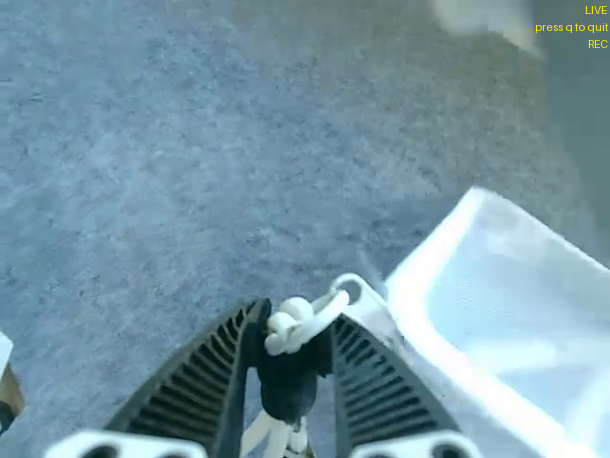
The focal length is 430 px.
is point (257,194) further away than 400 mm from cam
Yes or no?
no

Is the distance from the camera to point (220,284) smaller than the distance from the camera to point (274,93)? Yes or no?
yes

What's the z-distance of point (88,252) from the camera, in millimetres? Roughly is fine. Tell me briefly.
Close to 250 mm.

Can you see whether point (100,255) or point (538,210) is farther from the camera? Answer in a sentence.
That's point (538,210).

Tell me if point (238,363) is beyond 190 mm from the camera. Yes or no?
no

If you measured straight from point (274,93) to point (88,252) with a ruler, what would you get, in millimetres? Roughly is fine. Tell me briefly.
About 196 mm.

